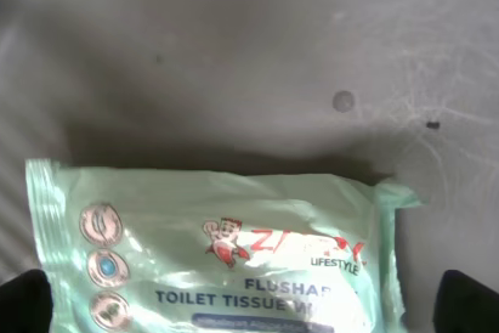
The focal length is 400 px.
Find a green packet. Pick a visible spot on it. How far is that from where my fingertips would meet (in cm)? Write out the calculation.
Where the fingertips would meet: at (232, 292), depth ≈ 9.5 cm
Green packet: at (222, 271), depth ≈ 11.6 cm
Ahead = object depth - fingertip depth = 11.6 - 9.5 = 2.1 cm
Right of the fingertips ≈ -0.3 cm
Down from the fingertips ≈ 0.1 cm
Distance = √(ahead² + right² + down²) = √(2.1² + (-0.3)² + 0.1²) = 2.1 cm
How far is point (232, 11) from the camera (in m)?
0.126
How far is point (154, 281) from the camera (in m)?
0.119
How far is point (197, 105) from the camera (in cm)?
13.4
